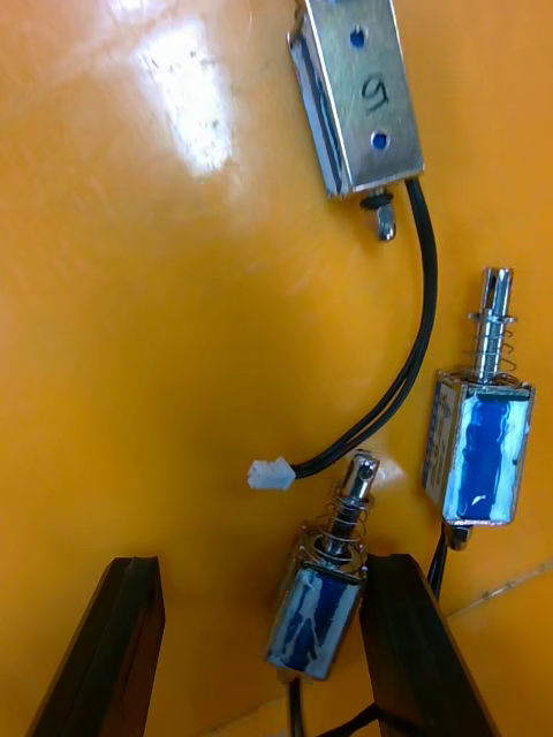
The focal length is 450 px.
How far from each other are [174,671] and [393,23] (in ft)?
0.492

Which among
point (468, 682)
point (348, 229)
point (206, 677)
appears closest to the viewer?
point (468, 682)

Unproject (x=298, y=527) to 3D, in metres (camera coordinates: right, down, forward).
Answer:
(0.008, 0.041, 0.109)

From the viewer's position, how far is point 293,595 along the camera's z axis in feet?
0.312

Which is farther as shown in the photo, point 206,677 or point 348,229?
point 206,677

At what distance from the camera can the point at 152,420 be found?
0.098 metres

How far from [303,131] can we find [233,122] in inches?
0.52

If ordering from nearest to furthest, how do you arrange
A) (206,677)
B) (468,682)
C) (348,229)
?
1. (468,682)
2. (348,229)
3. (206,677)

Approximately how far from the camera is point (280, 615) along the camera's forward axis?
0.320 feet

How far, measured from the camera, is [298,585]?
94 millimetres

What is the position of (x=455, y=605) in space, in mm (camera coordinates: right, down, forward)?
(51, 67, 120)

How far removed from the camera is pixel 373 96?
0.072m

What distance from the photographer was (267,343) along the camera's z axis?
3.77 inches

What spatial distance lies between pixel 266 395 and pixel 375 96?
0.195ft

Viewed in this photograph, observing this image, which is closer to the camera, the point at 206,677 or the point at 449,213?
the point at 449,213

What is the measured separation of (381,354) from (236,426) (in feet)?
0.117

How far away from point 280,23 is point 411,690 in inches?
4.43

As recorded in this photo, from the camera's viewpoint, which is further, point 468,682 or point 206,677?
point 206,677

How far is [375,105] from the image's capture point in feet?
0.237

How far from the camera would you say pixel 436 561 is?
11.2 cm

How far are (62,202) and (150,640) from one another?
3.47 inches

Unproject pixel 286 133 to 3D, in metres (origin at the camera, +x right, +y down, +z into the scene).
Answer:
(0.004, -0.042, 0.085)

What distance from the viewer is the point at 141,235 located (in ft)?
0.287
